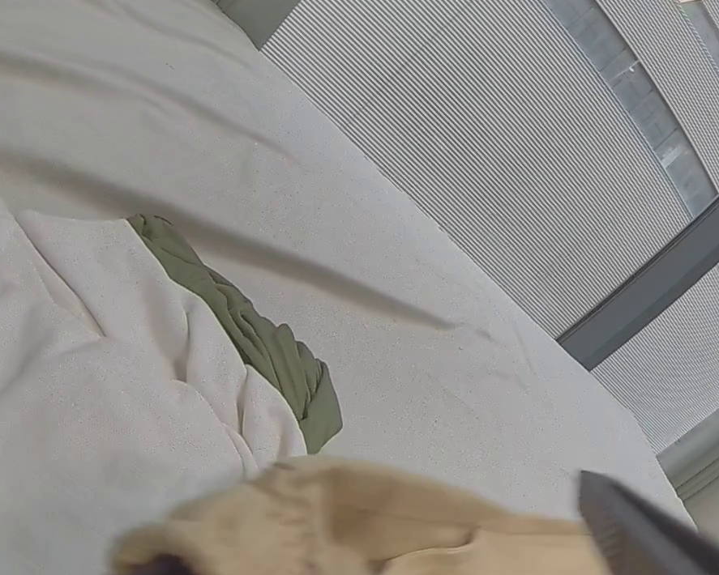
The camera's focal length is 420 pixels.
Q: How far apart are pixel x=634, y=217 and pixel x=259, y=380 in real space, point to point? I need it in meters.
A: 1.351
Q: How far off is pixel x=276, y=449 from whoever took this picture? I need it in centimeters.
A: 17.6
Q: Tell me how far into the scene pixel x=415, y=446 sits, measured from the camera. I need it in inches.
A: 12.4
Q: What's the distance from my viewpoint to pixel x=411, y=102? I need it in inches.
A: 41.0
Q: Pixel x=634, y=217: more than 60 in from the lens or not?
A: No
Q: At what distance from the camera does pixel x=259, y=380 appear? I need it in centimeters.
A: 19.6
